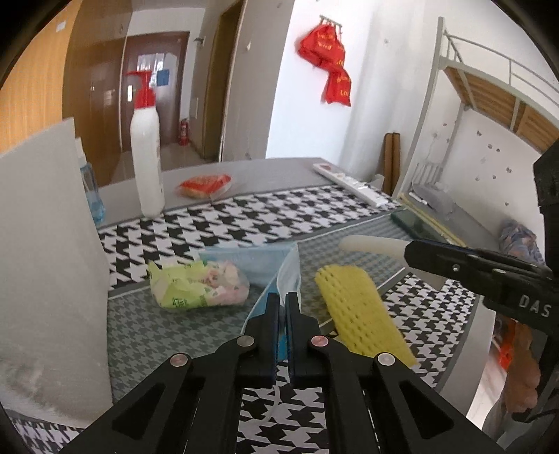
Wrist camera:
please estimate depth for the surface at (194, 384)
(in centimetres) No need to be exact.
It's 6 cm away.

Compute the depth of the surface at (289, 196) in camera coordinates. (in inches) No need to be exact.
I'd estimate 14 in.

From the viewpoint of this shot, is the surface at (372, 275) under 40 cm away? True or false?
true

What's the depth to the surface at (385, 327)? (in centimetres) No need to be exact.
The depth is 16 cm.

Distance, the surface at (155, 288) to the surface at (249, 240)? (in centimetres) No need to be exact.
Approximately 13 cm.

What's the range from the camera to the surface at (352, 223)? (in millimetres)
325 mm or so.

